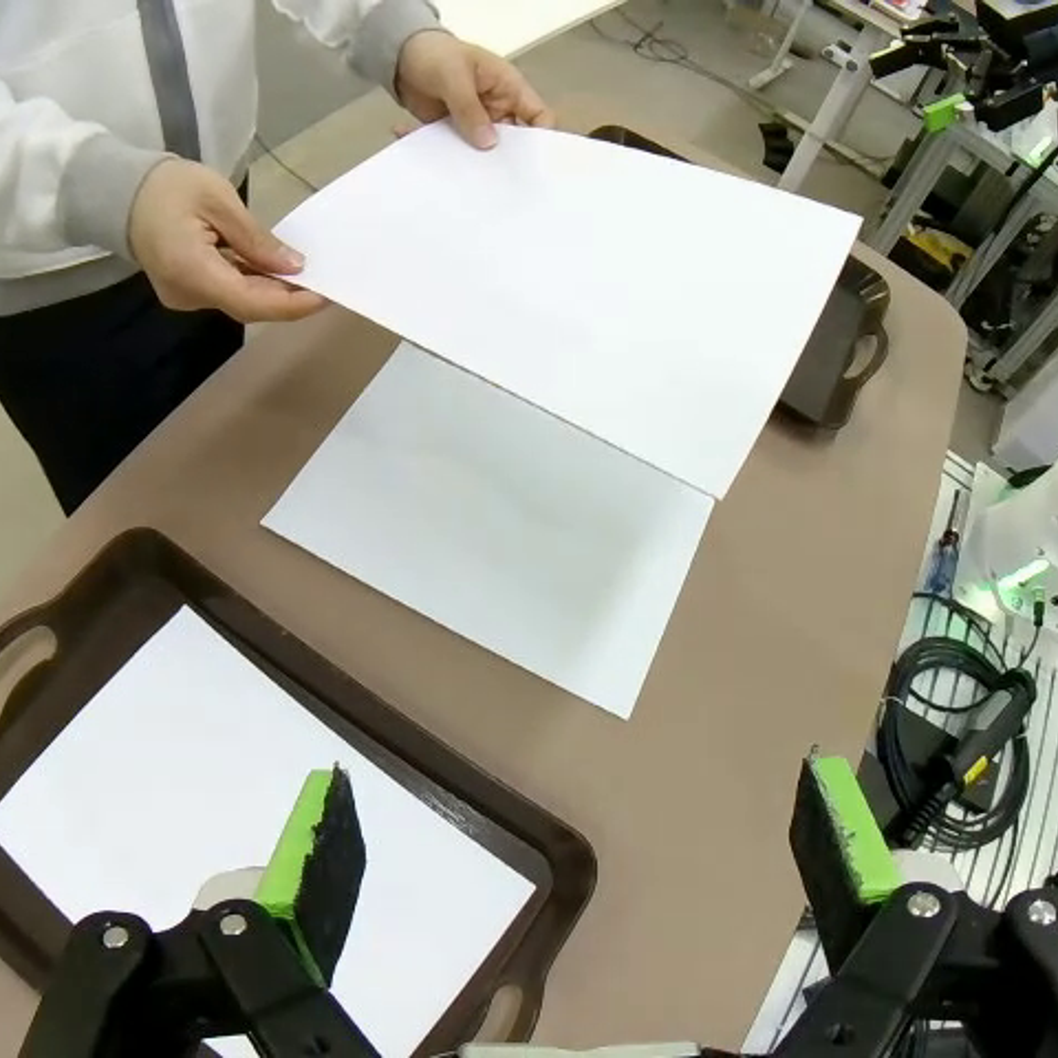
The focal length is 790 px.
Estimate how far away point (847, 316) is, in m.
0.835
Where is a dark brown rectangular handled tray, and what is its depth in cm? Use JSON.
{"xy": [139, 578], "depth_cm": 49.8}
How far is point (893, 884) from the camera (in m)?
0.098
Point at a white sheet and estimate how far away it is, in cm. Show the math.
Position in the image: (497, 519)
Endpoints: (332, 437), (671, 610)
Span in pixels = sqrt((671 - 332)^2 + (610 - 437)^2) = 381 px
Actual span ≈ 29.5 cm
Distance from the camera = focal length * actual span / span in pixels = 790 * 29.5 / 381 = 61.2 cm
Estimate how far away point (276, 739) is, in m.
0.478
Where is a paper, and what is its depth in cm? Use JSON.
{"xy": [168, 787], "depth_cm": 44.3}
